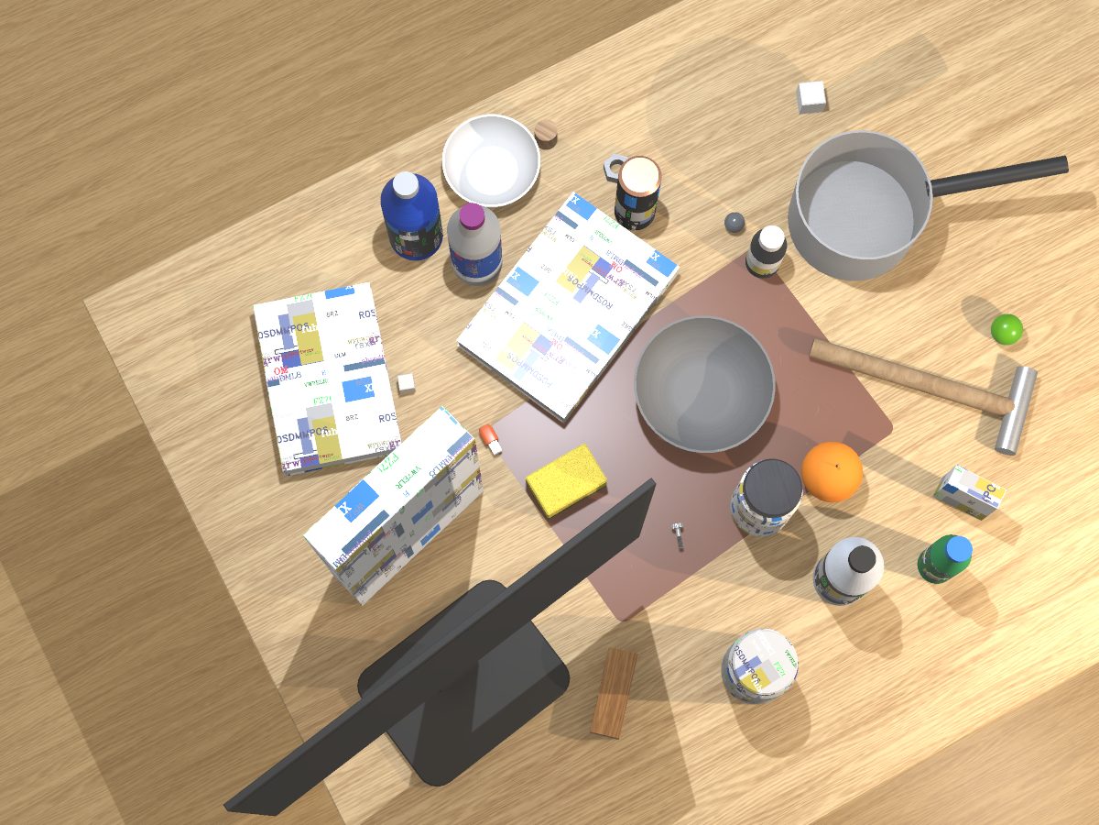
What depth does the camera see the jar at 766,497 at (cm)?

approximately 211 cm

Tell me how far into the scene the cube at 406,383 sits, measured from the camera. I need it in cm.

approximately 226 cm

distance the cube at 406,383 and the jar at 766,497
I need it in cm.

approximately 48 cm

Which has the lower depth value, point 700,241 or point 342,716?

point 342,716

